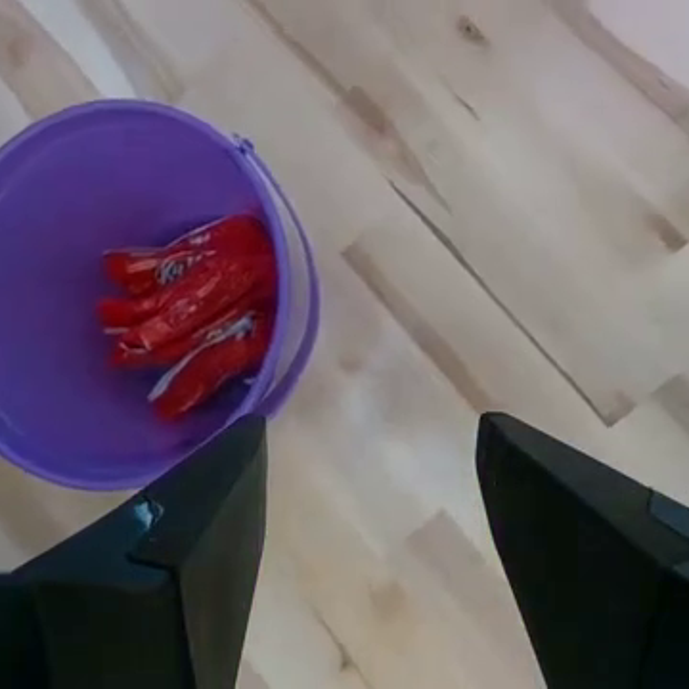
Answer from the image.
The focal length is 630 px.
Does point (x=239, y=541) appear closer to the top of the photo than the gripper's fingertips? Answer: Nope.
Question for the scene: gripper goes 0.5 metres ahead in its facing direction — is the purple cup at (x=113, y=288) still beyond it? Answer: nope
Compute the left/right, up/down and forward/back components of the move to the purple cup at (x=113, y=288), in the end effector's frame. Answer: Shift 0.124 metres left, 0.032 metres down and 0.218 metres forward.
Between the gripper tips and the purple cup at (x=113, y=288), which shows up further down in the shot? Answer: The gripper tips are further down in the shot.
